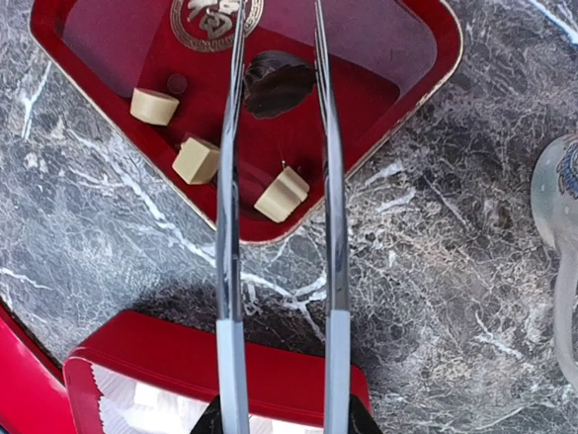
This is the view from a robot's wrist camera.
[request] Placing a thin print of this photo face up on a lightbox and looking down, which side would the red tray at (397, 49) appear on: left or right?
[reply] Right
[request] Which side of the gripper, from the camera's view, would an incorrect description put the painted mug at (571, 177) on, right or left?
[reply] Left
